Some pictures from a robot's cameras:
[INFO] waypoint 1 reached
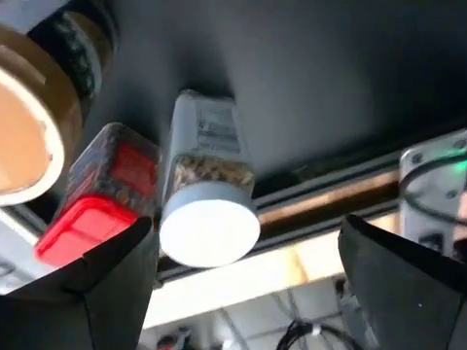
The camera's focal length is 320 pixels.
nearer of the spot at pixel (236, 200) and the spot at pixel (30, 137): The spot at pixel (30, 137)
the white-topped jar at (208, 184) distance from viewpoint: 15.4 centimetres
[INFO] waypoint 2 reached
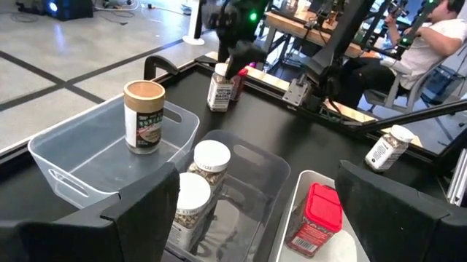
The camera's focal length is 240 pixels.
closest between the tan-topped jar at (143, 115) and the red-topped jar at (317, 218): The red-topped jar
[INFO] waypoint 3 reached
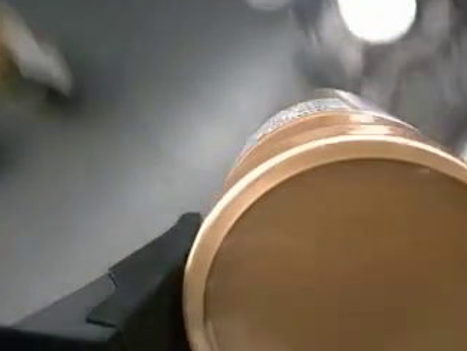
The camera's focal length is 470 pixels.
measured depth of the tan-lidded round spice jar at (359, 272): 7.2 centimetres
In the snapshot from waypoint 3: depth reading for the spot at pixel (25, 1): 39.7 centimetres
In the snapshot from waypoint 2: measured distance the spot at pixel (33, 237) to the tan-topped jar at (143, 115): 34.7 centimetres
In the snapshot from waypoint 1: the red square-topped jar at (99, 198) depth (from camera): 17.4 centimetres
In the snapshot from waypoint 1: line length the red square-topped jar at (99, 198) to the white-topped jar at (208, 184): 6.7 centimetres
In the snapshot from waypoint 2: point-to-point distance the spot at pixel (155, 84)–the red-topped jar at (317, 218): 31.2 centimetres
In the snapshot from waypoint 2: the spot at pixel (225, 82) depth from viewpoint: 54.8 centimetres
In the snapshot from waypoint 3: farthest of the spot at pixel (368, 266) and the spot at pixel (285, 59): The spot at pixel (285, 59)
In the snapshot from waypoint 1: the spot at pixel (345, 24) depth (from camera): 21.2 centimetres
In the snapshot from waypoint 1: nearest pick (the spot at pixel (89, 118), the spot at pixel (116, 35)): The spot at pixel (116, 35)
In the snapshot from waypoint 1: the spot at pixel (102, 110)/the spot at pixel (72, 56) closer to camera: The spot at pixel (72, 56)
